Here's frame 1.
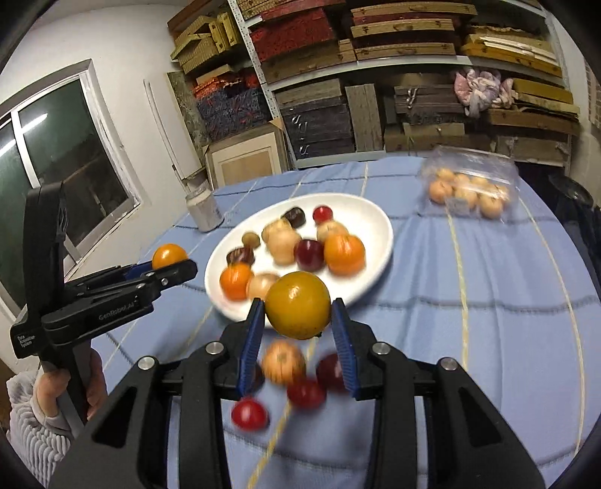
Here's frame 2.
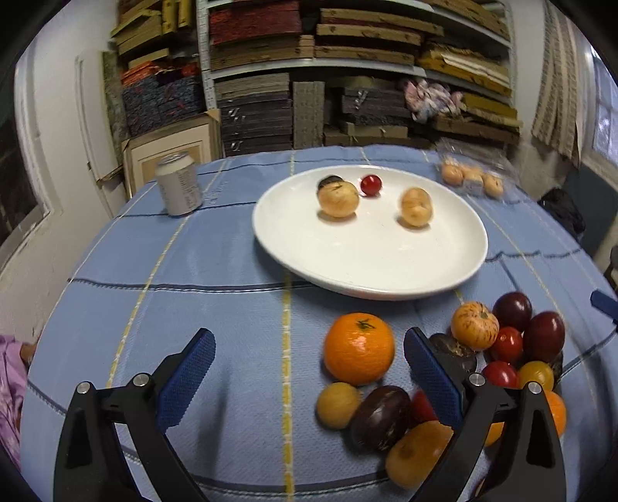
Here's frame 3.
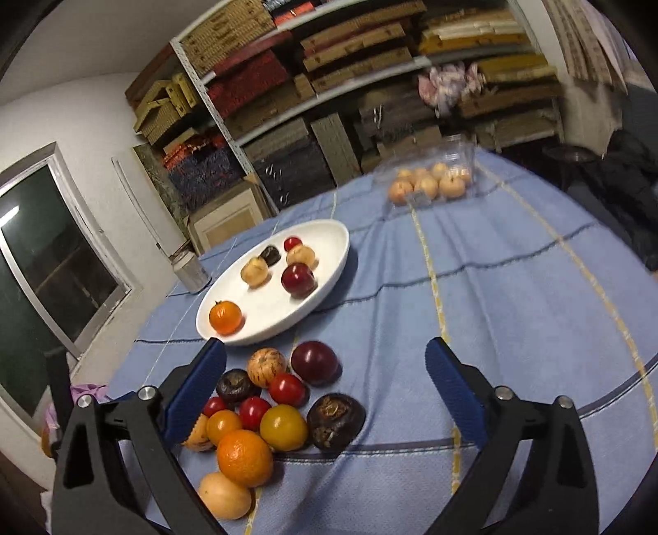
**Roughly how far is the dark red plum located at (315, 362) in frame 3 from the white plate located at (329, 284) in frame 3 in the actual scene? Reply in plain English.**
My estimate is 10.0 centimetres.

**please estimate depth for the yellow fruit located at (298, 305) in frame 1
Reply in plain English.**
About 11.9 centimetres.

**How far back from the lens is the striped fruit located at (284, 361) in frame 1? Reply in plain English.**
Maybe 18.0 centimetres.

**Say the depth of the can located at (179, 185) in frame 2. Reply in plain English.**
Approximately 29.3 centimetres.

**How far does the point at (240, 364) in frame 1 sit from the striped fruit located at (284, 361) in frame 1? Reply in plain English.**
Around 12.1 centimetres.

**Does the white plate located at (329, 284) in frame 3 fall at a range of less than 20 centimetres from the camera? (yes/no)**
no

